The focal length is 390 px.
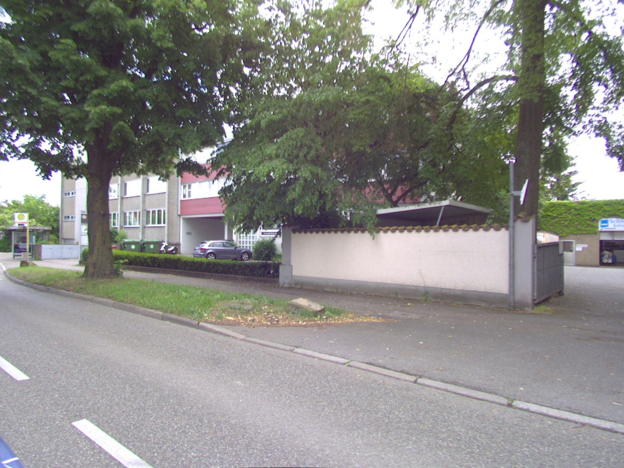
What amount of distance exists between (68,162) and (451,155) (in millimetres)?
13658

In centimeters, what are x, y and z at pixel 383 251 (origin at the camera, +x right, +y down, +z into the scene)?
(186, 45, 1024)

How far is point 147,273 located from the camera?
1693 centimetres

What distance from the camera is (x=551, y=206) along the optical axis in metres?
36.9

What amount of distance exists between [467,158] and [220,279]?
30.1ft

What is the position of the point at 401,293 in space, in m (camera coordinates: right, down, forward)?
(2.22, 1.44, 9.93)

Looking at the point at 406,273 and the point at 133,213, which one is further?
the point at 133,213

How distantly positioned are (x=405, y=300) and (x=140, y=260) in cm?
1363

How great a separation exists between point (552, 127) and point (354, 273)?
6.45 m

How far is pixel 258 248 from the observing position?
28162 millimetres

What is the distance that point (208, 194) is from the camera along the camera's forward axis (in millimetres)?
34279

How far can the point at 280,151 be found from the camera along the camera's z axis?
10078mm

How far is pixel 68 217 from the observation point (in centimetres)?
5173

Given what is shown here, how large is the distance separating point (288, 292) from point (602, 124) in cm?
962

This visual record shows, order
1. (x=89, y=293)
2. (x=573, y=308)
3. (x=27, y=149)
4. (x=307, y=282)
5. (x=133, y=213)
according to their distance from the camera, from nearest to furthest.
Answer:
(x=573, y=308), (x=89, y=293), (x=307, y=282), (x=27, y=149), (x=133, y=213)

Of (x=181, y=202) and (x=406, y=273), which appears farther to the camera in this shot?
(x=181, y=202)

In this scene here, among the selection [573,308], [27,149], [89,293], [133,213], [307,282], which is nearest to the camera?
[573,308]

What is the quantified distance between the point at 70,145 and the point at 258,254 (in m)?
16.4

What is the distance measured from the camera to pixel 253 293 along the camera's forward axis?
10578mm

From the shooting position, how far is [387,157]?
1187cm

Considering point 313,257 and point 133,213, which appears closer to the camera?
point 313,257

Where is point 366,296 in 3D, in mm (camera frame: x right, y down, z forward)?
(1351, 1549, 9968)

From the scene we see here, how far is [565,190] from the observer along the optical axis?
11.8 meters
